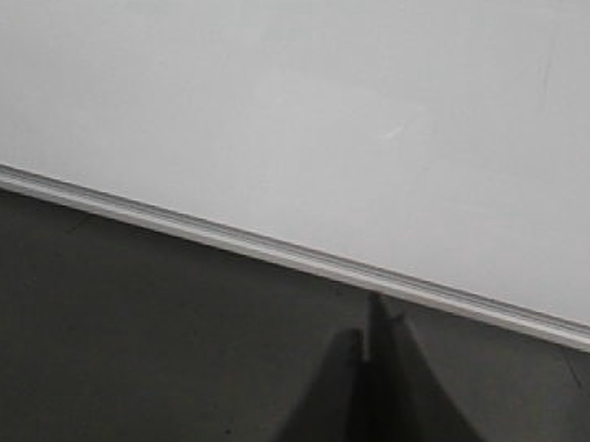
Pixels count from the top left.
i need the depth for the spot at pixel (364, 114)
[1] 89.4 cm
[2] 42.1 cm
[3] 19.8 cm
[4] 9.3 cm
[2]

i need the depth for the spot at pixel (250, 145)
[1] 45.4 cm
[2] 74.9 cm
[1]

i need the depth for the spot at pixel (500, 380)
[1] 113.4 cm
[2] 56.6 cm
[1]

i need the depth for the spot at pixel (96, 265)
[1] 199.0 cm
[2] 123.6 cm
[2]

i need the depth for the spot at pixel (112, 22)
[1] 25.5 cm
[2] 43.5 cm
[2]

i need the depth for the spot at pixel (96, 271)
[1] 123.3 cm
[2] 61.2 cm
[1]

